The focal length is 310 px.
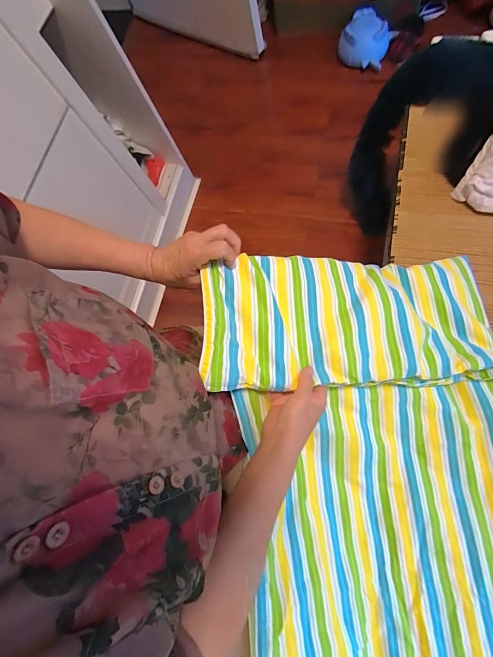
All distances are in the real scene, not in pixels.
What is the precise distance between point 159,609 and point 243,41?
1.82 metres

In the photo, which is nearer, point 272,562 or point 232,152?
point 272,562

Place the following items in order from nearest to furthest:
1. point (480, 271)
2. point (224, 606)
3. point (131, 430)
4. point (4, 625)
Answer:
point (4, 625) → point (131, 430) → point (224, 606) → point (480, 271)

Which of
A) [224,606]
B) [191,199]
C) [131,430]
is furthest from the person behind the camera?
[191,199]

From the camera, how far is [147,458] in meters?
0.26

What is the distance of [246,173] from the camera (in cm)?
125.9

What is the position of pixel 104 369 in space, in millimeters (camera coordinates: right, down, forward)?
(-100, 28, 243)

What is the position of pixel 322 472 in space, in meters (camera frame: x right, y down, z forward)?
(0.127, 0.227, 0.500)

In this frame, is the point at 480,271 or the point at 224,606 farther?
the point at 480,271

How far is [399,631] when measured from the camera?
46.2 cm

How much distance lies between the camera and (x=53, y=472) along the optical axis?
0.21m

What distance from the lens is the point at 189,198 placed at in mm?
1237

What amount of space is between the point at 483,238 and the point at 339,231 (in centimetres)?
55.0

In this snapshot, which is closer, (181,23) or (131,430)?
(131,430)

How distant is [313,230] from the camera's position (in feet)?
3.60

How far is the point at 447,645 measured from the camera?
0.44 metres

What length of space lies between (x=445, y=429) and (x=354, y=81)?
1370 mm

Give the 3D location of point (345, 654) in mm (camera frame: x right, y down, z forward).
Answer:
(140, 443, 441)

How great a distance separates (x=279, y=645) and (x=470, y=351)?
0.49m

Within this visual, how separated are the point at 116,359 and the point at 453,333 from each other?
0.51 meters

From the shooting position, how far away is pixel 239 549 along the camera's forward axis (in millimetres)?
343

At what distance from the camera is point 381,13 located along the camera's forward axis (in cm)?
112.5

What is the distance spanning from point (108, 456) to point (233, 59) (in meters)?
1.75
